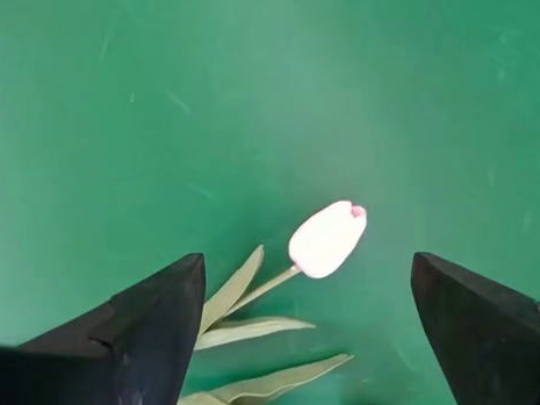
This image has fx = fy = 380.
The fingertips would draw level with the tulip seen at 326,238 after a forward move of ten centimetres.
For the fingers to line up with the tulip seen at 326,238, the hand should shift two centimetres right.
